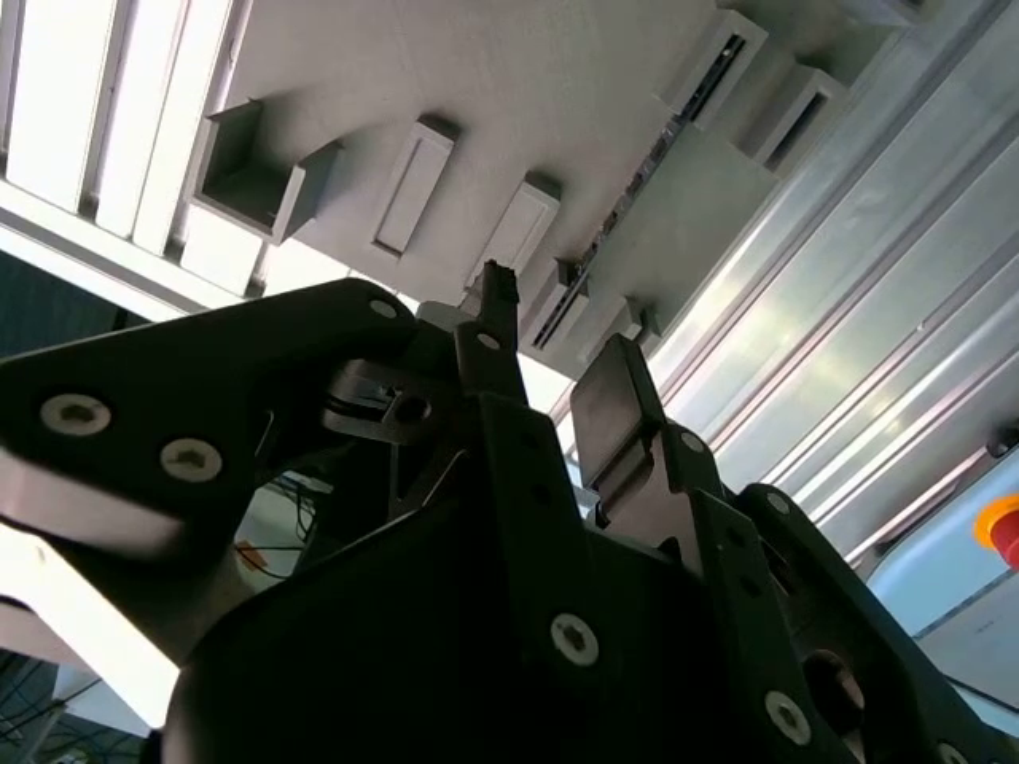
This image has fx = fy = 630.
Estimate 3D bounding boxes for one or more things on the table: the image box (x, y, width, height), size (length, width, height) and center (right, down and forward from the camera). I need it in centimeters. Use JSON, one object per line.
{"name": "gray rectangular block", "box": [661, 10, 106, 117], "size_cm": [3.5, 1.9, 2.6], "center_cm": [6.9, -11.2, 22.0]}
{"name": "gray rectangular block", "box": [739, 65, 106, 112], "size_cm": [3.4, 1.8, 2.7], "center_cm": [10.0, -9.7, 22.8]}
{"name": "gray open box", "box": [191, 100, 150, 145], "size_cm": [4.2, 3.7, 3.7], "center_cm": [-9.2, -8.1, 24.0]}

